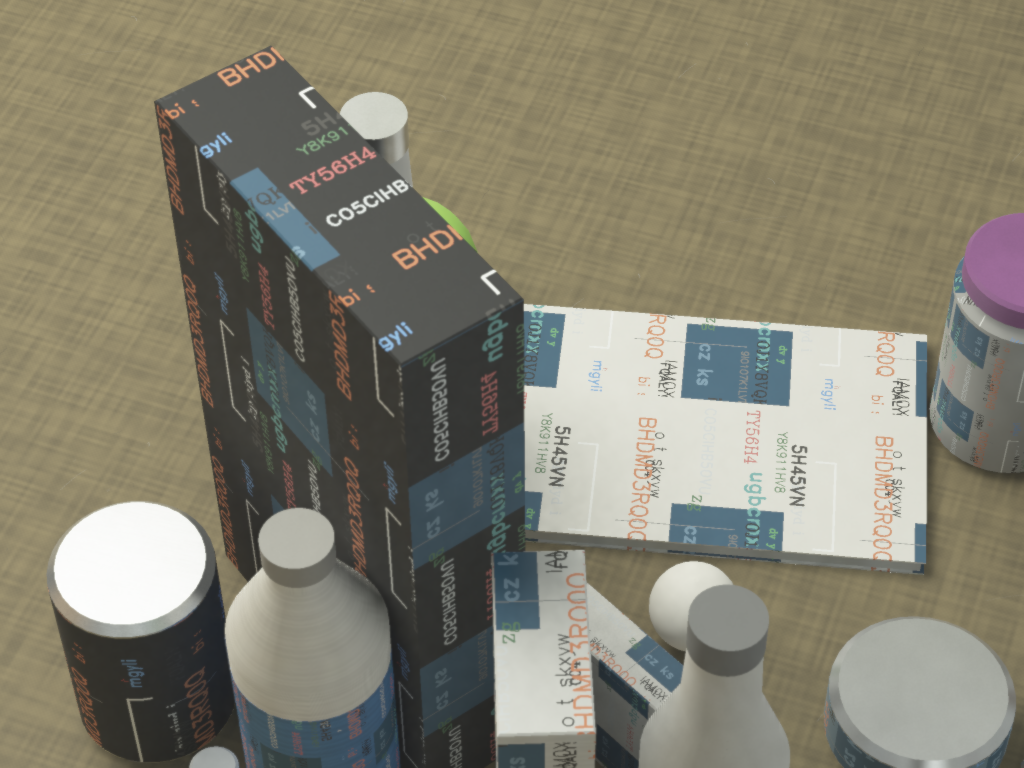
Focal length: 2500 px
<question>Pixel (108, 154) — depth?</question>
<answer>141.8 cm</answer>
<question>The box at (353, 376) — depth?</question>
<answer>95.7 cm</answer>
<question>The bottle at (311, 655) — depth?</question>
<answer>101.1 cm</answer>
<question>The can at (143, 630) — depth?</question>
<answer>107.6 cm</answer>
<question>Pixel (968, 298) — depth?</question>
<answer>119.8 cm</answer>
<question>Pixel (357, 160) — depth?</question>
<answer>97.7 cm</answer>
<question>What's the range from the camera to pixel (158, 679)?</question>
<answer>110.4 cm</answer>
